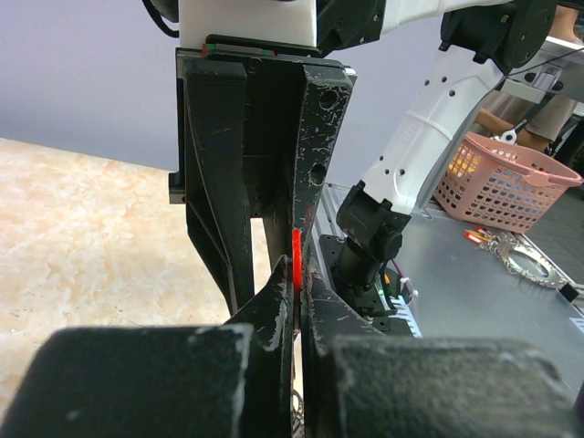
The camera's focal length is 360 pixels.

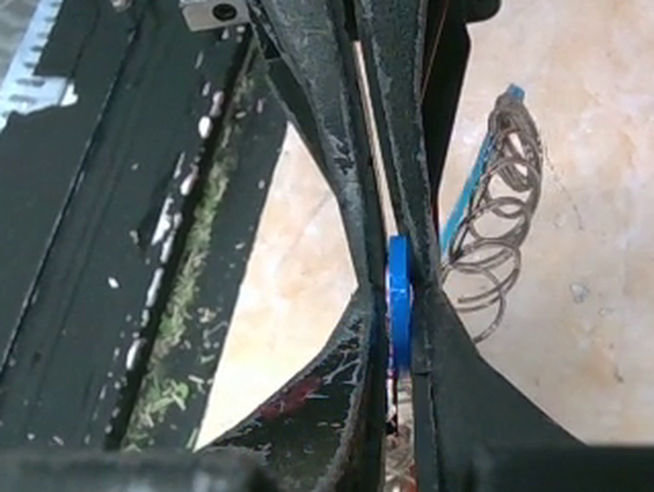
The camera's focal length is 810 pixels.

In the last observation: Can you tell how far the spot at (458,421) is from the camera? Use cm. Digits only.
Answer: 8.6
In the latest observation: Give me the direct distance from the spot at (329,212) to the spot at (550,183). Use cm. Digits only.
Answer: 11.3
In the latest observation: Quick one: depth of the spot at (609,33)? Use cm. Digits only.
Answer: 41.9
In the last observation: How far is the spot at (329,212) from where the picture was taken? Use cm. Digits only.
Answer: 41.3
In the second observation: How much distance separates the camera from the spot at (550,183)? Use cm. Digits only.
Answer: 39.6
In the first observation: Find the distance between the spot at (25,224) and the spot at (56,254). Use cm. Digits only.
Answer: 7.0
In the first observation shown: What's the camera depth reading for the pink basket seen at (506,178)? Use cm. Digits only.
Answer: 76.0
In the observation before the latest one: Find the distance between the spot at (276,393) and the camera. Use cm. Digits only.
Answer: 5.5
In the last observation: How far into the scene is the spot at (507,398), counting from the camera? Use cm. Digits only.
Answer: 9.3
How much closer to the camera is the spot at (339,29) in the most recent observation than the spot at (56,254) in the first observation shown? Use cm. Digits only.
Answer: 28.4
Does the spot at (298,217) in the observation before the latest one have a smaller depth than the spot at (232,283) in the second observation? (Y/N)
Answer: Y
